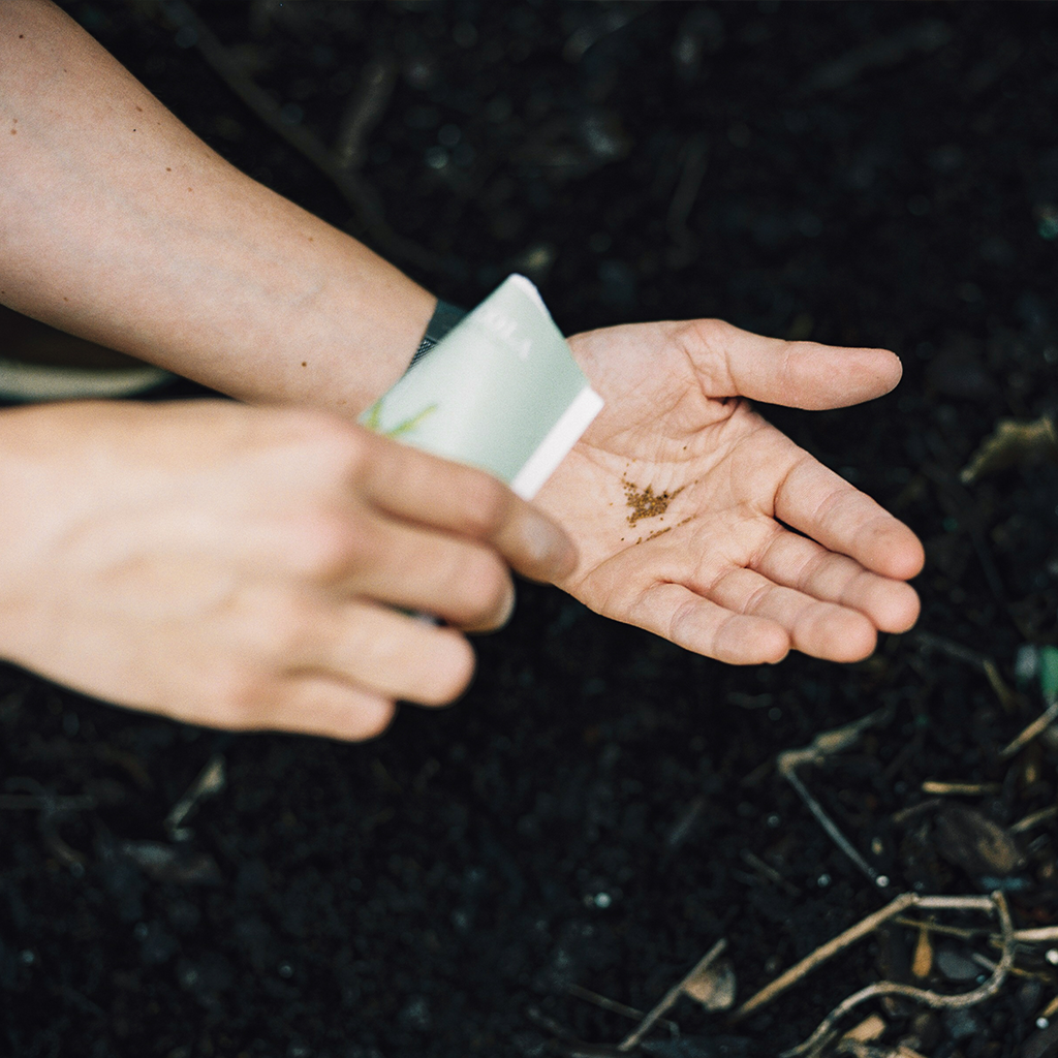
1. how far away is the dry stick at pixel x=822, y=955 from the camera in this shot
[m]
0.46 metres.
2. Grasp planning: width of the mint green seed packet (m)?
0.07 metres.
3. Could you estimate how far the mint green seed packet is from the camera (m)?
0.40 metres.
